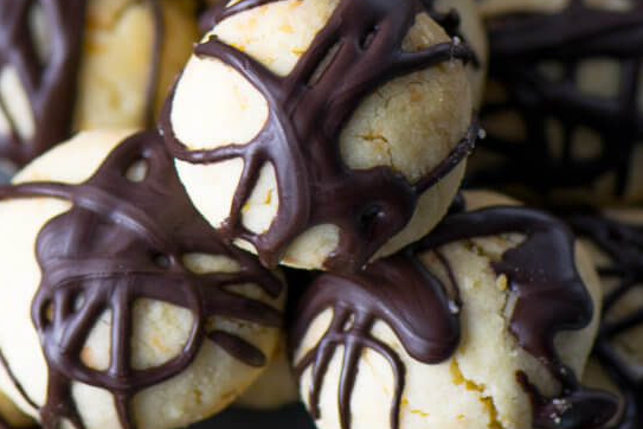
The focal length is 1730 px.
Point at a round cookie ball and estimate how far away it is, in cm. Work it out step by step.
Position in the image: (115, 294)
Endpoints: (13, 183), (219, 408)
Size in pixels = √((219 - 13)² + (408 - 183)²) = 305 px
True size ≈ 4.0 cm
Depth = focal length × true size / size in pixels = 1730 × 4.0 / 305 = 22.7 cm
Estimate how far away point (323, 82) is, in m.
0.21
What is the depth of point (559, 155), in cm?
27.0
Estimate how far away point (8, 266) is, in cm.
23.2
